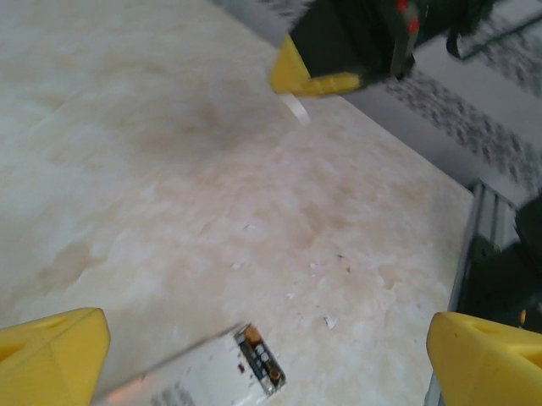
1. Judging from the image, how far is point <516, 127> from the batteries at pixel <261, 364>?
63.2 centimetres
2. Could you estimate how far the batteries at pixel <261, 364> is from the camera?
23.2 centimetres
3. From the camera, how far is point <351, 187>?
45.8 centimetres
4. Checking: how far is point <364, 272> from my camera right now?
35.5 centimetres
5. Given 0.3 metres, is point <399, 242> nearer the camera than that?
no
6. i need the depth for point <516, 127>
59.2 centimetres
